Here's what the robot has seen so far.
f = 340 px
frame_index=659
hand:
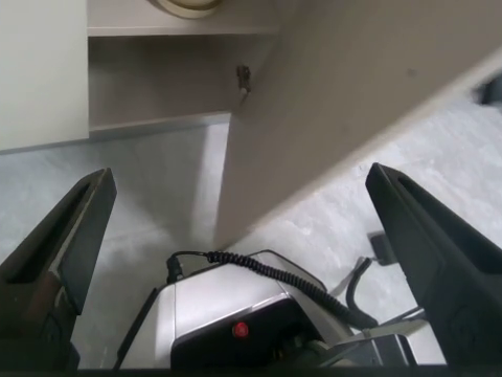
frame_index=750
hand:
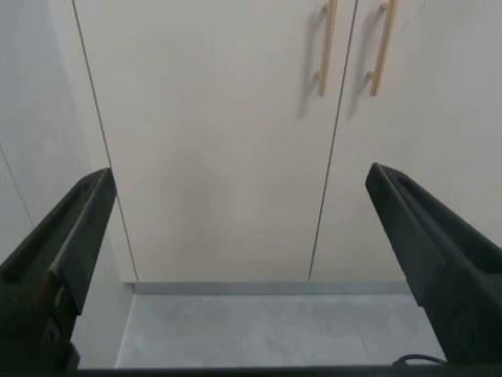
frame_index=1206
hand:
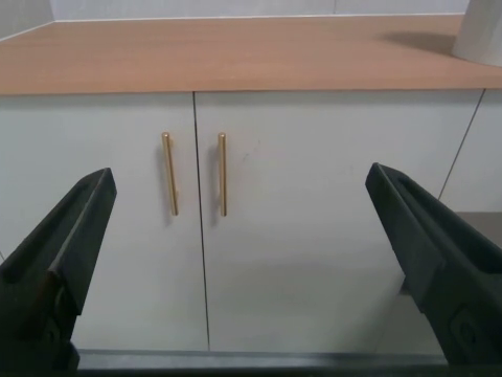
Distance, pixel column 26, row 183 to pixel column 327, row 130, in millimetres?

approx. 489 mm

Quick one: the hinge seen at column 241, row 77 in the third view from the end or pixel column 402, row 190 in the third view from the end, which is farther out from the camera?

the hinge seen at column 241, row 77 in the third view from the end

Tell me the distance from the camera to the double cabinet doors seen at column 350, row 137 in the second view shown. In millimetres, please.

approx. 613 mm

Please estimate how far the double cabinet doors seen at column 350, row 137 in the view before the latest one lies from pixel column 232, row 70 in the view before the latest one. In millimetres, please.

approx. 238 mm

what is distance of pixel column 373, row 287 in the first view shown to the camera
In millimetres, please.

approx. 1041 mm

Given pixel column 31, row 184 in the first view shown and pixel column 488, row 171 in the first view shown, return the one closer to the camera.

pixel column 31, row 184 in the first view shown

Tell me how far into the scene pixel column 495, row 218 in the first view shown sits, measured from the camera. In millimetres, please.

approx. 1354 mm

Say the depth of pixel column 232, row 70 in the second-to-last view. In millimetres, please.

approx. 526 mm

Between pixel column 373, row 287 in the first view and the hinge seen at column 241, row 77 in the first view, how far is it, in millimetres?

approx. 721 mm

